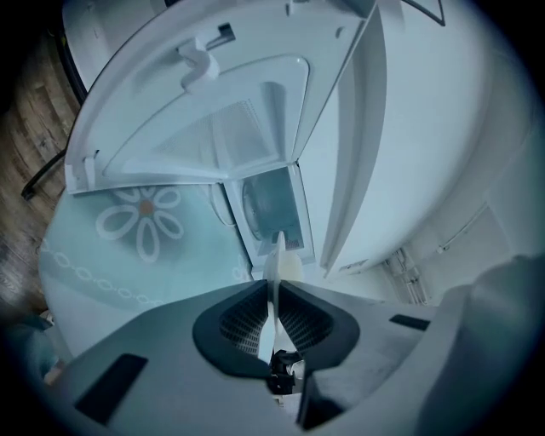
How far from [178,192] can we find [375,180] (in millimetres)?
974

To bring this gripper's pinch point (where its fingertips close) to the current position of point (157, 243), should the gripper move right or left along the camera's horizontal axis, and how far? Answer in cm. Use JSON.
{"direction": "left", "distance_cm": 18.6}

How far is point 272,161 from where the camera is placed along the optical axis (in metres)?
0.313

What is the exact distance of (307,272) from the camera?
43.9 cm

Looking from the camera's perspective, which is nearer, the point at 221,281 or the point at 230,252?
the point at 221,281

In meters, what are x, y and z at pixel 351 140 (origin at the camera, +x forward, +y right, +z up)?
(0.623, 0.468, 0.462)

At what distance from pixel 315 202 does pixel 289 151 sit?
33.55 inches

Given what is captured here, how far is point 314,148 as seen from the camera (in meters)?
0.663

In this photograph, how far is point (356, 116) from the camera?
513 millimetres

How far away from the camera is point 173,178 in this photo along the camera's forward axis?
177mm

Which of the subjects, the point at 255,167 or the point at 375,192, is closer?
the point at 255,167

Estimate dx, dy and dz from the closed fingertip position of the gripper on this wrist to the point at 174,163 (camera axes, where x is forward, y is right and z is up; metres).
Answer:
(0.032, -0.140, 0.126)

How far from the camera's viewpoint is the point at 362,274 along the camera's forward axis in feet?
8.990

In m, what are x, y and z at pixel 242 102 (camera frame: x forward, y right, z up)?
(0.077, -0.023, 0.088)

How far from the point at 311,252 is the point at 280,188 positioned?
331 millimetres

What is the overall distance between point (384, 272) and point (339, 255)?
2.406 metres

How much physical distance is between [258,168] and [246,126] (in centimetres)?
21.2

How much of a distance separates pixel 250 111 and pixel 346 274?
3544 millimetres

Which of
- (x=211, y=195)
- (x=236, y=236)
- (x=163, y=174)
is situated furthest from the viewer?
(x=236, y=236)

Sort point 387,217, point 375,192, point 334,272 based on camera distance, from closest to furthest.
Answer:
point 375,192, point 387,217, point 334,272

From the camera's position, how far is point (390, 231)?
129.9 centimetres

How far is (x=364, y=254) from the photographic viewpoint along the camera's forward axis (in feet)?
5.855

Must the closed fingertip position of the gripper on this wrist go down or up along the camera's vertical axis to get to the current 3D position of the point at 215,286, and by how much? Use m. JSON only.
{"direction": "down", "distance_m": 0.109}

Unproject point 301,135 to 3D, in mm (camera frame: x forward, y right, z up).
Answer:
(157, 41, 113)

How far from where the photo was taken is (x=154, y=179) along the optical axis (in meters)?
0.144

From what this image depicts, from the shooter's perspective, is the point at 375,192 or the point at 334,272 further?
the point at 334,272

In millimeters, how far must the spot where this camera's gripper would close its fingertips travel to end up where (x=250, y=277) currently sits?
422
